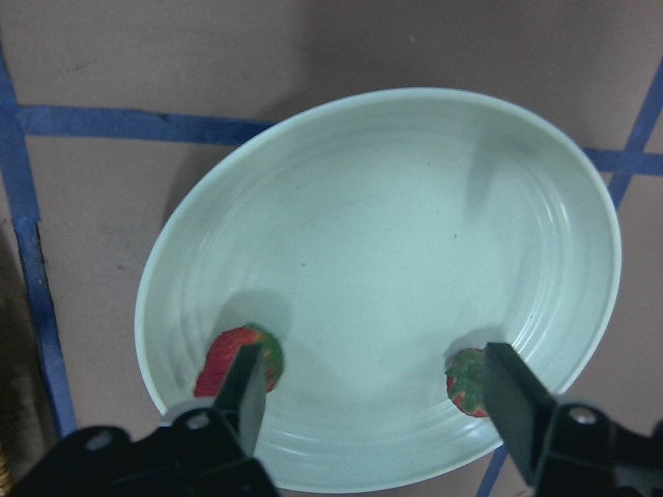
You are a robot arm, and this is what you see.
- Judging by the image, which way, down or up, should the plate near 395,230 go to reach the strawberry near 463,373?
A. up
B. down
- B. down
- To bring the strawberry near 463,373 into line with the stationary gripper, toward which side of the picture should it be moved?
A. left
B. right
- A. left
